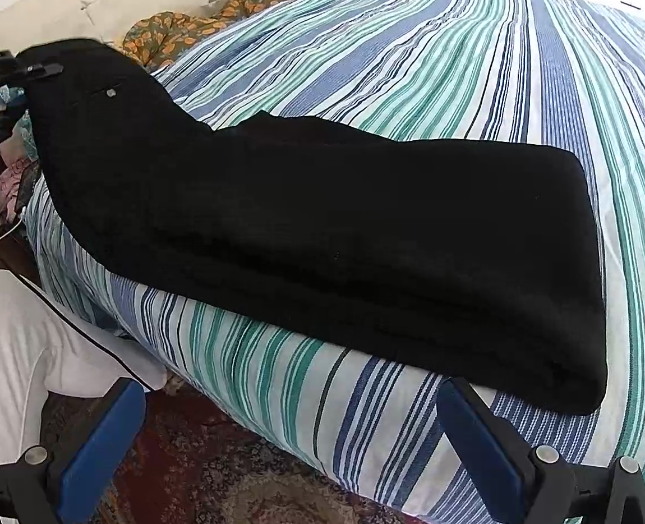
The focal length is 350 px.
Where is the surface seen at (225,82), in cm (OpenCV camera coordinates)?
(-17.6, -34.5, 57.9)

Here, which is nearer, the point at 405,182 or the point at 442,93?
the point at 405,182

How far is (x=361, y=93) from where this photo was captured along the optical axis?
399 mm

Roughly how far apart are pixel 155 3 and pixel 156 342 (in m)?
1.10

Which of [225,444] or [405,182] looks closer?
[405,182]

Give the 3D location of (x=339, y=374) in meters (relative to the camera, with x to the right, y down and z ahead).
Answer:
(0.009, 0.055, 0.164)

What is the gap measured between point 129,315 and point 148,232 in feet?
0.35

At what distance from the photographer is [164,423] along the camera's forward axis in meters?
0.65

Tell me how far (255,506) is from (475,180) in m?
0.61

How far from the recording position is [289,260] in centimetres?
19.0

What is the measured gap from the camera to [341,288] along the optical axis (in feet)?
0.58

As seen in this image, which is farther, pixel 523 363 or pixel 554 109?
pixel 554 109

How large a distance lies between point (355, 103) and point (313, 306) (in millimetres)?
295

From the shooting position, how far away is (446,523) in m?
0.13

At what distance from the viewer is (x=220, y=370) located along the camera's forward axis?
0.692ft

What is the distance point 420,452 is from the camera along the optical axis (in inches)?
5.38

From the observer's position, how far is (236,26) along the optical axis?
0.73m

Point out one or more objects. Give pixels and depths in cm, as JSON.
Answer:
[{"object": "black pants", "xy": [340, 230], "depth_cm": 18.6}]
